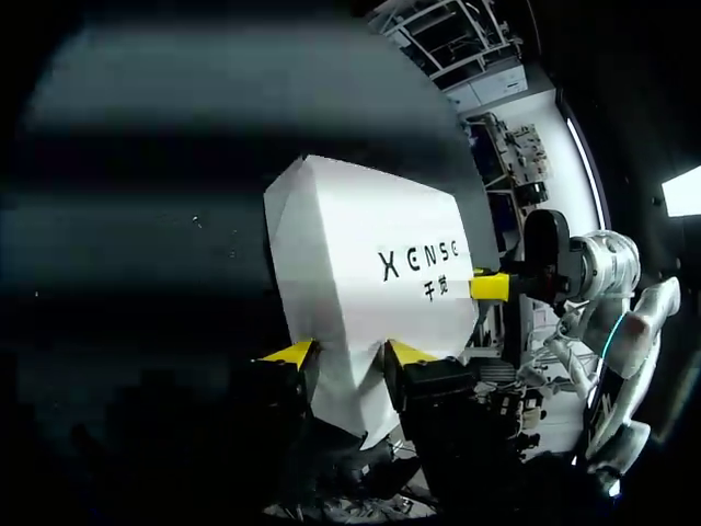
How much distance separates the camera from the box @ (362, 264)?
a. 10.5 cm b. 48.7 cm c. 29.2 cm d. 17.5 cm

a. 10.5 cm

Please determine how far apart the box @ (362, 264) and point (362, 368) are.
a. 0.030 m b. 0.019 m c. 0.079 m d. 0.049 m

d. 0.049 m

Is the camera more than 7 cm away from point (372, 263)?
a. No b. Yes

b. Yes

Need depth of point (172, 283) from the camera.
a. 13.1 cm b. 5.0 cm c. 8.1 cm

c. 8.1 cm

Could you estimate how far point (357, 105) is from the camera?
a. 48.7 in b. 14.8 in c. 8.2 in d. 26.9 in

c. 8.2 in

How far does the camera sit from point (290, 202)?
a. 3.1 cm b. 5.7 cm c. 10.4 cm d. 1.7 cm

c. 10.4 cm

